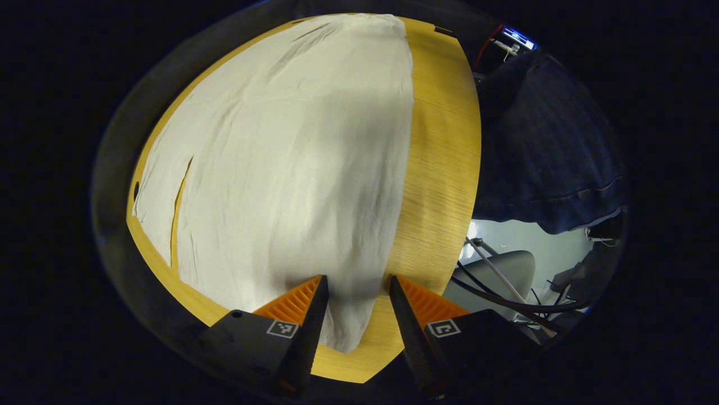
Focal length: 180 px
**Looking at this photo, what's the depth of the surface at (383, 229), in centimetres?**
14.6

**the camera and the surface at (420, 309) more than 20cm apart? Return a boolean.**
false

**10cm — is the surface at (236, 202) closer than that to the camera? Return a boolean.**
false

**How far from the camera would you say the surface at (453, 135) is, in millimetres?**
147

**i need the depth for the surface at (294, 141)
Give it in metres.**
0.155

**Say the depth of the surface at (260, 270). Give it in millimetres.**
147

